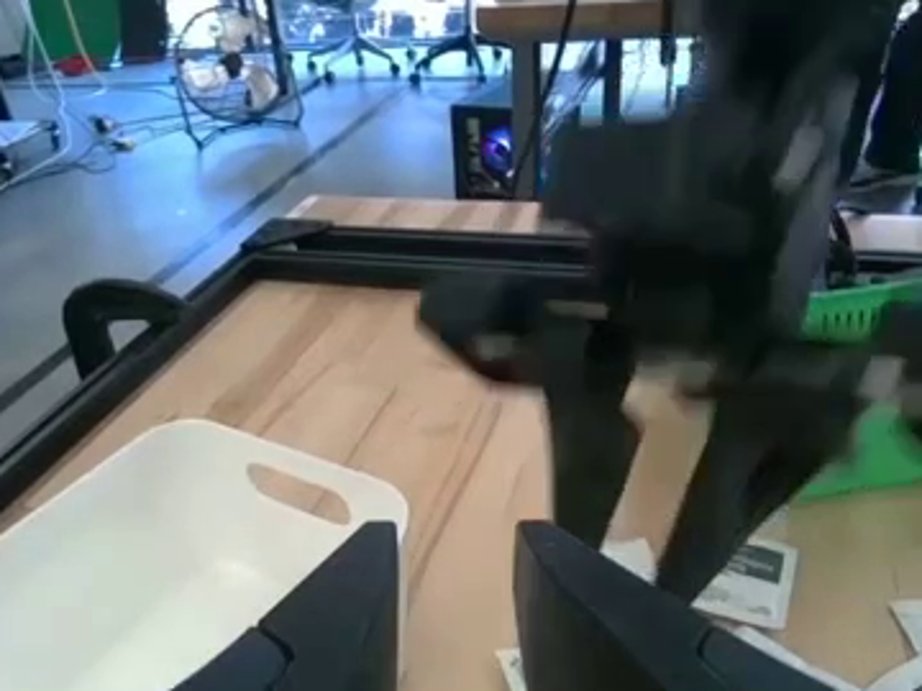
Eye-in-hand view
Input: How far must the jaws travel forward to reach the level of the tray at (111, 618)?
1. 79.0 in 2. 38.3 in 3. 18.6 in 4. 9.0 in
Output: 4
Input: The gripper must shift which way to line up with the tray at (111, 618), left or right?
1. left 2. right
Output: 1
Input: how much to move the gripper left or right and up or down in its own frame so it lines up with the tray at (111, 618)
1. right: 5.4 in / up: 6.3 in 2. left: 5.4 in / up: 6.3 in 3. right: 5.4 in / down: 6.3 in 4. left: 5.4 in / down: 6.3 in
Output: 4
